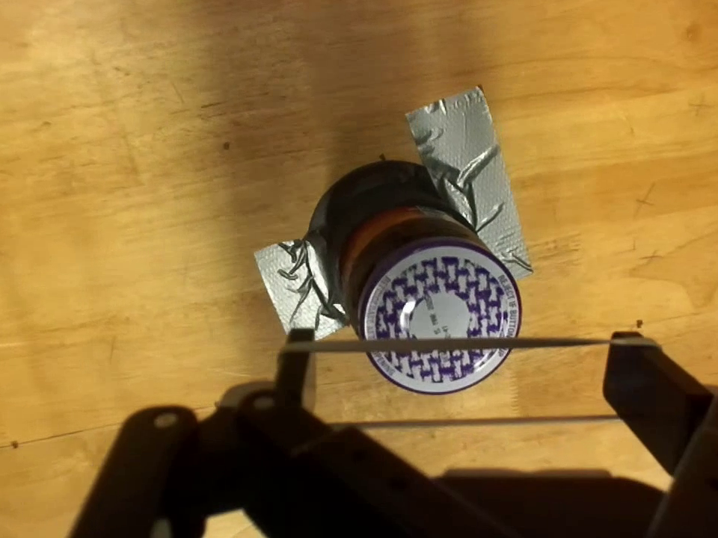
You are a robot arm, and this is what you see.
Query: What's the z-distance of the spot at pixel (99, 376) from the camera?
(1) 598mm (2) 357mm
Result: 2
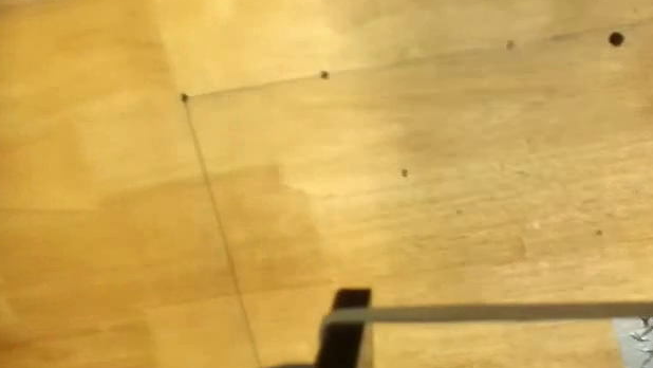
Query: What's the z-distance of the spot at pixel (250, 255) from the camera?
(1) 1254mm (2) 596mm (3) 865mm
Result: 2
